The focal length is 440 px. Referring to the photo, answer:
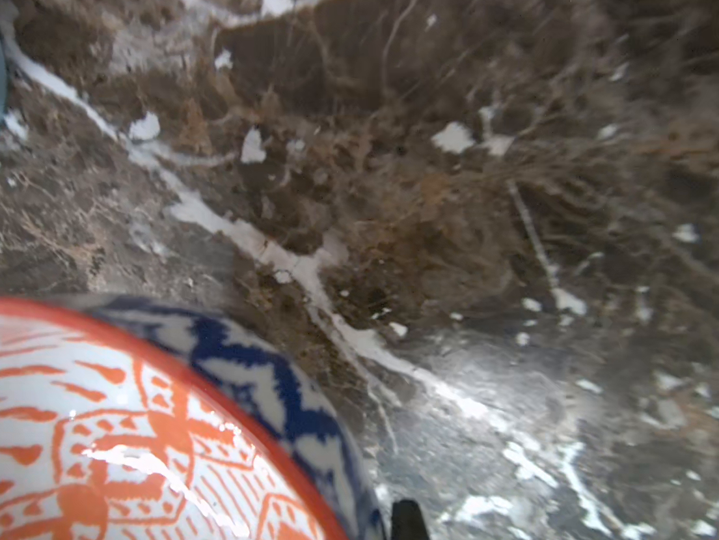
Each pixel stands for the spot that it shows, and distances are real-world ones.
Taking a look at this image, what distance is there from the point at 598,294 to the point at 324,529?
10.2cm

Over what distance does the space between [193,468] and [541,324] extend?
0.11 meters

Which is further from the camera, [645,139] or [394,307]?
[394,307]

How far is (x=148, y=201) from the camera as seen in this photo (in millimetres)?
156

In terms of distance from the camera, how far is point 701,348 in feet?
0.39

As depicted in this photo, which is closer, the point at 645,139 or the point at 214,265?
the point at 645,139

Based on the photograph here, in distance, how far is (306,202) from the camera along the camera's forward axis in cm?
14.1

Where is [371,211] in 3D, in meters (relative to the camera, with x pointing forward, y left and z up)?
(0.136, -0.004, 0.017)

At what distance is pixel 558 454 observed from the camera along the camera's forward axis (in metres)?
0.14

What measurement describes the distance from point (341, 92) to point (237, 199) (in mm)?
48

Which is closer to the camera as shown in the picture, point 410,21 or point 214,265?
point 410,21

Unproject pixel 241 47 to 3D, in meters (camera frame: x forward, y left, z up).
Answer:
(0.136, 0.035, 0.063)

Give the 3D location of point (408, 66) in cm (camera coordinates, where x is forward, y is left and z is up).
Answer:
(12.5, -1.4, 5.4)

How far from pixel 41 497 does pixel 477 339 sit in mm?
124

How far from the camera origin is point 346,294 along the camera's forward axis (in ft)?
0.47

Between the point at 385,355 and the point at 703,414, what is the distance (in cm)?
9.6

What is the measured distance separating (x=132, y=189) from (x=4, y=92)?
5.4cm

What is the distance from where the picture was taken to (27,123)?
16.2 cm

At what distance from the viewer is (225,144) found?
14.4 cm

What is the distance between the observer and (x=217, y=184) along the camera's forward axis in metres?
0.15

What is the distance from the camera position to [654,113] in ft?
0.36
